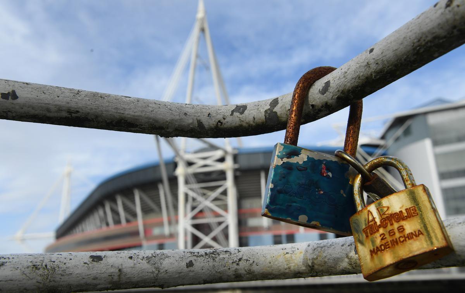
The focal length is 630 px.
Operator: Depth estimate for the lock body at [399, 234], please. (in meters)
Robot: 0.287
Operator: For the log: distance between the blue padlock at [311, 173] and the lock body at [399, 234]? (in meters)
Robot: 0.056
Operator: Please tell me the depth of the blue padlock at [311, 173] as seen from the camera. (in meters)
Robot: 0.321
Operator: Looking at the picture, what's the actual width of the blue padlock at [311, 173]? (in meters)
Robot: 0.044
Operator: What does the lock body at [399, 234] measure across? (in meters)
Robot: 0.035
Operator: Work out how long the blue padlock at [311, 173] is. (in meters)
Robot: 0.080
